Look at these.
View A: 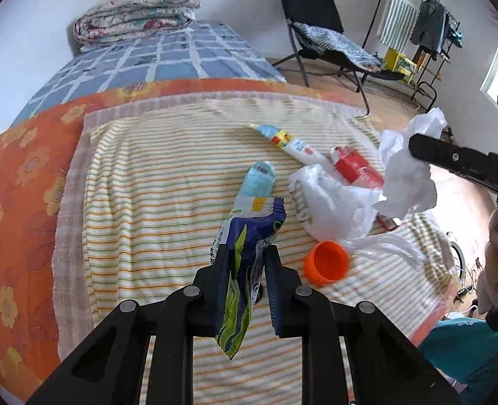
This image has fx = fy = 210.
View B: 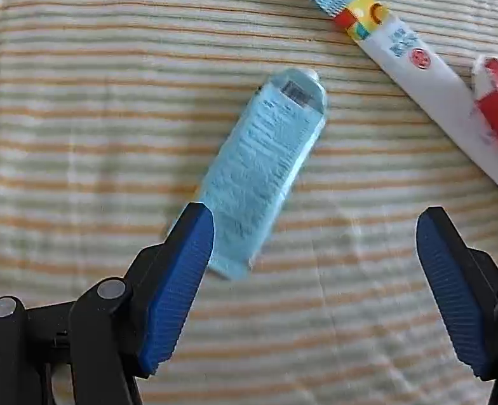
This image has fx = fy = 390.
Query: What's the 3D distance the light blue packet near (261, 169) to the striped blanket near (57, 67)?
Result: 4.7 inches.
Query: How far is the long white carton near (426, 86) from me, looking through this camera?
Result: 7.9 inches.
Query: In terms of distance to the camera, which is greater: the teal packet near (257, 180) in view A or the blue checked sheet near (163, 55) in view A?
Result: The blue checked sheet.
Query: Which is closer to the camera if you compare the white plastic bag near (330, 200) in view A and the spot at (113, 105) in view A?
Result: The white plastic bag near (330, 200) in view A.
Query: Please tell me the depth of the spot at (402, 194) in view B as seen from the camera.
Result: 7.5 inches.
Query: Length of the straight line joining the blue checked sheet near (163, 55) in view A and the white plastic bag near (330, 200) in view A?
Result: 30.1 inches.
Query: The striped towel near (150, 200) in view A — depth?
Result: 8.8 inches.
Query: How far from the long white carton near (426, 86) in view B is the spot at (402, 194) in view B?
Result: 2.6 inches.
